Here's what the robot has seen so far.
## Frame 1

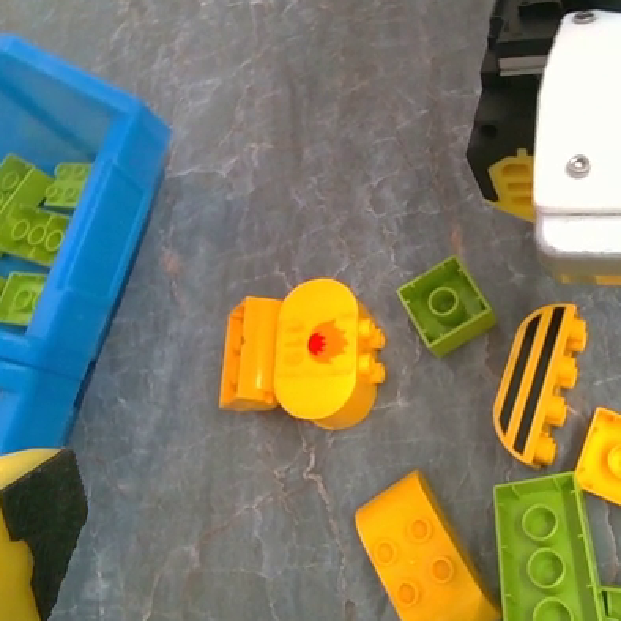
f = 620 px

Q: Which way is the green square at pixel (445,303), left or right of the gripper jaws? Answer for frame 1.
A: right
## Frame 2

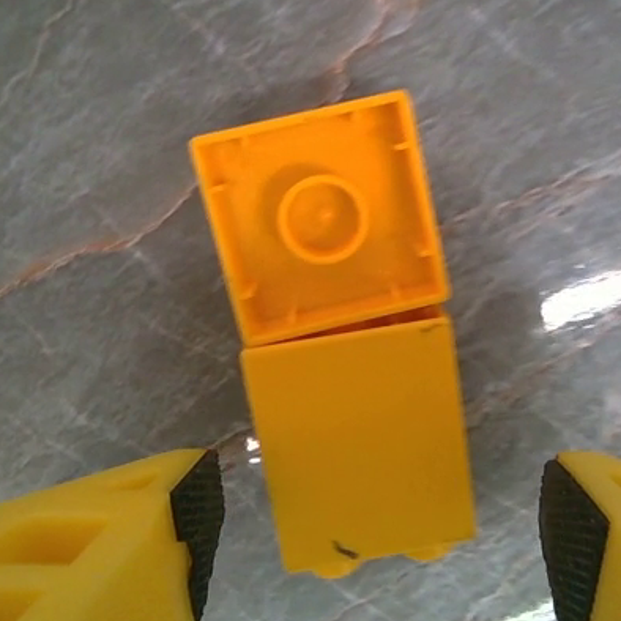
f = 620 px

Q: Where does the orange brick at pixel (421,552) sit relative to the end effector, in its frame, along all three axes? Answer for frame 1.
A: 0.6 inches right; 5.3 inches down; 3.7 inches forward
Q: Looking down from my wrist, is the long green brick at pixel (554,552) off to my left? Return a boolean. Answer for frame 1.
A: false
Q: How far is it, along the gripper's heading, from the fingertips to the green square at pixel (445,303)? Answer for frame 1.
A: 6.8 inches
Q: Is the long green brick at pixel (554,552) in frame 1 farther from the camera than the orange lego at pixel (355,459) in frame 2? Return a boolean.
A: true
